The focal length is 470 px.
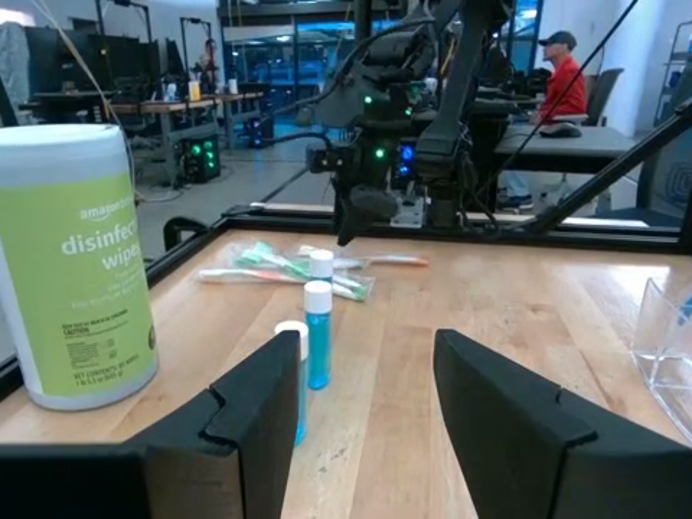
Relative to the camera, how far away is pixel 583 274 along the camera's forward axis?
65.0 cm

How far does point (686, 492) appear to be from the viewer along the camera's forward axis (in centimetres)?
4.1

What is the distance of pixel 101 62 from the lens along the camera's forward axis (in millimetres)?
3916

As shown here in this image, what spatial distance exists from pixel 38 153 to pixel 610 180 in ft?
2.30

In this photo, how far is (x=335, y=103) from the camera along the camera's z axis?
0.53 m

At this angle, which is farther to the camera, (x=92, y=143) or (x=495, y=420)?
(x=92, y=143)

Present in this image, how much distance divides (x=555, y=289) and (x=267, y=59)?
17.465 feet

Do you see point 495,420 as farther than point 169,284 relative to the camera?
No

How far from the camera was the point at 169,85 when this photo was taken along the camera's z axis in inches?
184.54

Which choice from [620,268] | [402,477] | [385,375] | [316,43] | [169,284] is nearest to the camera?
[402,477]

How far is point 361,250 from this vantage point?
73.6 centimetres

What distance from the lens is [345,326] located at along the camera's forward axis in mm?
512

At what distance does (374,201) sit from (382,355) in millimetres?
190

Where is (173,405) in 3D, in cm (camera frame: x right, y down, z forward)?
(-14.5, 12.3, 38.3)

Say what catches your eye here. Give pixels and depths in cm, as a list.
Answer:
- green wipes canister (67, 260): 32.4 cm

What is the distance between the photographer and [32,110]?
3412mm

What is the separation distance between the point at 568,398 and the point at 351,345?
1.348 feet

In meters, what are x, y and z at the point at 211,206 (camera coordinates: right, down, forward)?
(-1.115, -0.433, 3.803)
